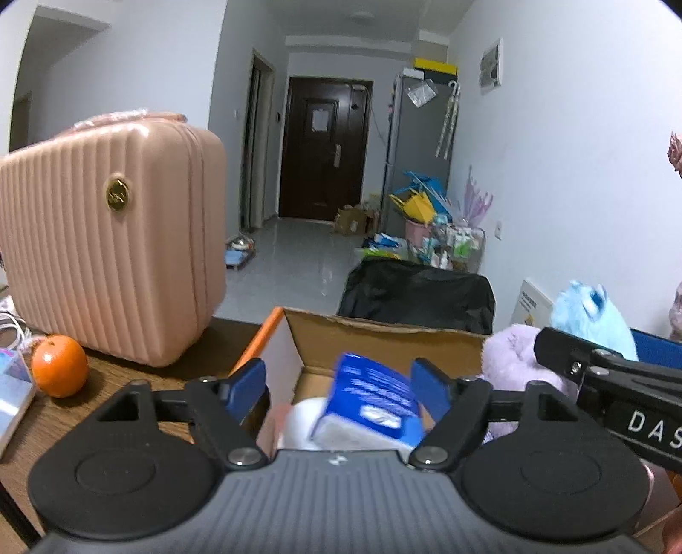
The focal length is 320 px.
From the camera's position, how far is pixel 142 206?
204mm

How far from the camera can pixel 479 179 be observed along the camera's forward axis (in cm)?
183.9

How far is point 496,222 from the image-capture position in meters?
1.56

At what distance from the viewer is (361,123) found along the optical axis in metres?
3.99

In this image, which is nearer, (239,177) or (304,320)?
(304,320)

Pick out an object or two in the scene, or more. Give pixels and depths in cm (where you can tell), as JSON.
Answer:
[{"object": "lilac plush", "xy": [514, 362], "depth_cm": 14.2}, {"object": "open cardboard box", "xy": [384, 337], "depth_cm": 29.0}, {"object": "orange", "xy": [60, 371]}, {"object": "pink ribbed suitcase", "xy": [111, 264], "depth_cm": 22.3}, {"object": "blue tissue pack", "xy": [369, 399]}]

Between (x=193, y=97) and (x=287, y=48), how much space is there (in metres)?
2.33

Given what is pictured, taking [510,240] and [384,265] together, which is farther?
[510,240]

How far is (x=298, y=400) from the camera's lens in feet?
0.89

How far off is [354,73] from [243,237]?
2.77 m

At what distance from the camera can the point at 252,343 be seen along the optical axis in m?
0.23

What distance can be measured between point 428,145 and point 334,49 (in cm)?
235.6

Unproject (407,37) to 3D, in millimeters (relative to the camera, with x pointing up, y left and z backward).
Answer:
(3094, -850, -3037)

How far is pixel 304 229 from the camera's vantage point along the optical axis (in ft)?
13.26

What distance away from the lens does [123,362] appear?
0.914 feet

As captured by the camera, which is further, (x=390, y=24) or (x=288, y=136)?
(x=288, y=136)

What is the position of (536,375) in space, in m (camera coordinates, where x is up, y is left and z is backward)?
(-0.043, -0.093, -0.125)

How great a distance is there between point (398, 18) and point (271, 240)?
2.95 m
